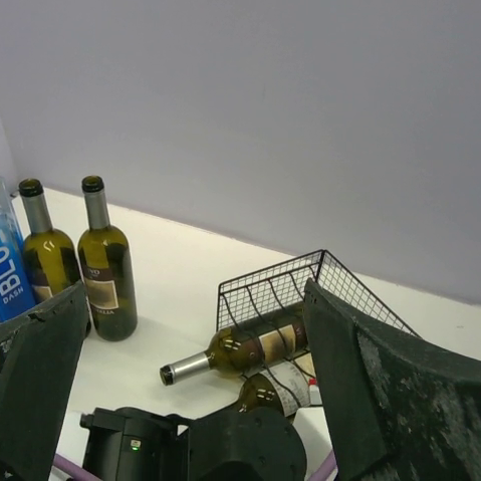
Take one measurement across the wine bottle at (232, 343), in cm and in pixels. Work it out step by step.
Actual size ≈ 7.1 cm
Endpoints: (227, 327), (242, 373)
Apparent size = √((242 − 227)² + (373 − 327)²) = 48 px
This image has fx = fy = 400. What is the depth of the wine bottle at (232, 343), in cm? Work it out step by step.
Distance from the camera = focal length × actual size ÷ apparent size = 400 × 7.1 ÷ 48 = 59.2 cm
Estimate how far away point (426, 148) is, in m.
0.643
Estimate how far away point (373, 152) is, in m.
0.680
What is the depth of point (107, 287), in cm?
57.8
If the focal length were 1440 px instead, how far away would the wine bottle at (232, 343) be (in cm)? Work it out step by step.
Distance from the camera = focal length × actual size ÷ apparent size = 1440 × 7.1 ÷ 48 = 213.0 cm
